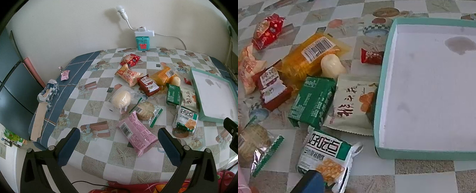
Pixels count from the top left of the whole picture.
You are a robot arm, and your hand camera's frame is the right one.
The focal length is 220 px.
> Does the spot at 438,120 lie farther from the camera than the orange pack located at 312,57? Return a boolean.
false
> Measure how far the orange pack located at 312,57 and the dark green box located at 312,101 are from each other. Answer in centimetres. Just the number.
7.3
> what depth is the spot at 332,150 at
Answer in centimetres. Just the number.
23.0
> Compared to the dark green box located at 312,101, how much farther from the lens is the spot at 252,18, in centimetres? Just the number.
27.4
> At what distance from the camera does the spot at 238,53 appear, in centimetres? Just the number.
45.7
> Can you tell how far the spot at 340,82 is from the camera, in centimetres? Just the number.
30.4
